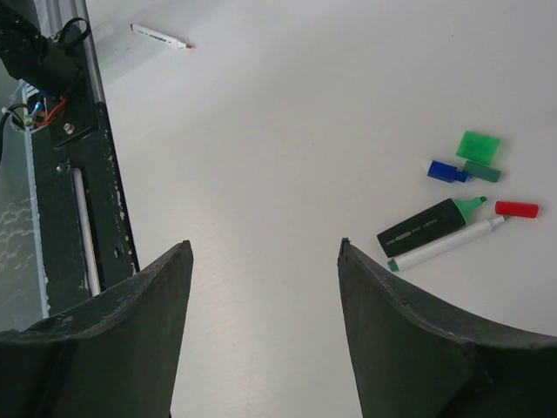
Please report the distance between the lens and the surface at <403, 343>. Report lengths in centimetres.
about 8.0 centimetres
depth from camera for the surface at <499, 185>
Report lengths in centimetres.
about 34.1 centimetres
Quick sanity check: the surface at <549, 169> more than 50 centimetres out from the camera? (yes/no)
no
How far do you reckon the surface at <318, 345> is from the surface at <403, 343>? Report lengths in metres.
about 0.279 metres
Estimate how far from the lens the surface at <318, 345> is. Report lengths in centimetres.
about 34.2 centimetres
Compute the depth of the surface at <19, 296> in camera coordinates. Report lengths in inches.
about 17.4 inches
